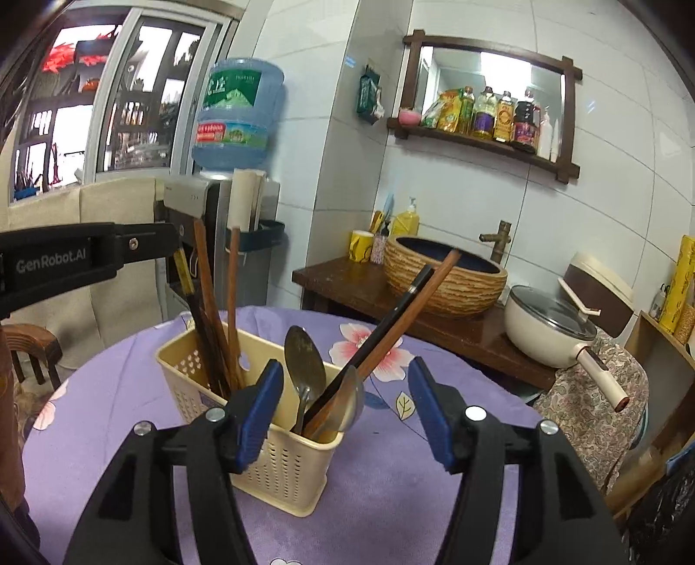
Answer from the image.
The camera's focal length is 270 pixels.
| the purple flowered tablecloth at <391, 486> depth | 23.7 cm. |
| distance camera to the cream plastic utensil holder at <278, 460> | 14.8 cm. |
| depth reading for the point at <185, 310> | 81.4 cm. |
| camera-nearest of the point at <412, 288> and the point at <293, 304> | The point at <412, 288>. |
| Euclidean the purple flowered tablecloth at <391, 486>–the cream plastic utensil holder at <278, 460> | 16.6 cm. |
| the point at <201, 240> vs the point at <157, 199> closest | The point at <201, 240>. |
